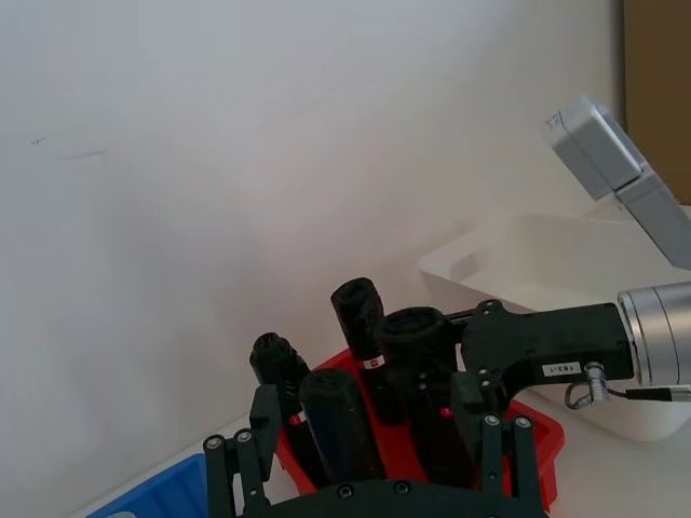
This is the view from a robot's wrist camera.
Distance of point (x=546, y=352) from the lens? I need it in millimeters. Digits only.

247

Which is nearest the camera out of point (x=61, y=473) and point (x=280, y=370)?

point (x=280, y=370)

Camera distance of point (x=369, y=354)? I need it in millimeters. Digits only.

411

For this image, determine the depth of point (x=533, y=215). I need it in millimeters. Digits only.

575

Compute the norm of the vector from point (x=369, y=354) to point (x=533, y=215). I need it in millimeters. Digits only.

320

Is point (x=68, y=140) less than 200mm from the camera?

No.

